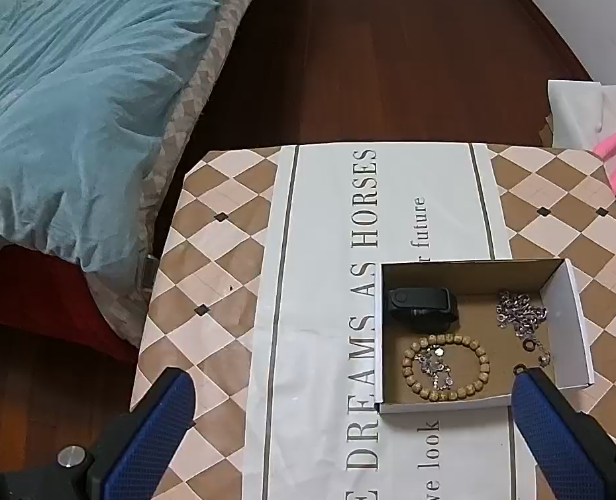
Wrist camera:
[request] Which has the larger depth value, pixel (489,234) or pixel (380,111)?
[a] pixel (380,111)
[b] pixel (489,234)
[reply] a
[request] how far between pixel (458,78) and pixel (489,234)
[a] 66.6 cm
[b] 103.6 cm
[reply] b
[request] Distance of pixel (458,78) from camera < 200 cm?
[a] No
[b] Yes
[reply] b
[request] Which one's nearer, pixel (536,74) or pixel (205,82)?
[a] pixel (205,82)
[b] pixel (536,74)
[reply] a
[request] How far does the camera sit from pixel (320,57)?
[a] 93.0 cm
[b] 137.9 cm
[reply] b
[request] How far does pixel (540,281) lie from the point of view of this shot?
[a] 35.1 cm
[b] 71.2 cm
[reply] a
